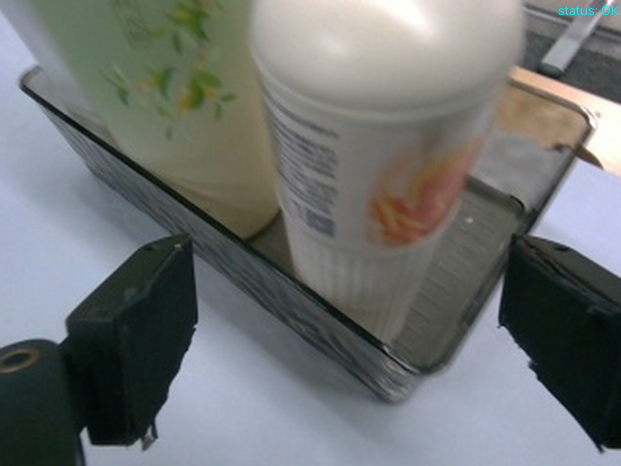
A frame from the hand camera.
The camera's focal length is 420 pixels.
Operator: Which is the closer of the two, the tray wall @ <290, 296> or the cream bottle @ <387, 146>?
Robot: the cream bottle
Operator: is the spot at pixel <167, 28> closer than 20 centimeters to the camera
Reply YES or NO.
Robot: YES
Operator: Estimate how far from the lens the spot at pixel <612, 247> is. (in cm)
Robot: around 24.2 centimeters
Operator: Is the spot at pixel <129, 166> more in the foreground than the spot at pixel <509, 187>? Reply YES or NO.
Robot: YES
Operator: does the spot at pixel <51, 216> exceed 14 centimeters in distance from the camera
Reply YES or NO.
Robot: YES
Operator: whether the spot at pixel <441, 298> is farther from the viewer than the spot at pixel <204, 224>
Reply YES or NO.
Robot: YES
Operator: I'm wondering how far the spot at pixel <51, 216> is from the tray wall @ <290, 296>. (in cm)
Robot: around 19.4 centimeters
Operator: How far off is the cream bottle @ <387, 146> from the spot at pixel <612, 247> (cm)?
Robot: around 22.9 centimeters
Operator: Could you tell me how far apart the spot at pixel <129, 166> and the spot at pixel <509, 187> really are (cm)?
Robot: around 21.6 centimeters
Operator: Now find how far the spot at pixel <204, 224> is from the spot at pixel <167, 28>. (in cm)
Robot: around 7.8 centimeters
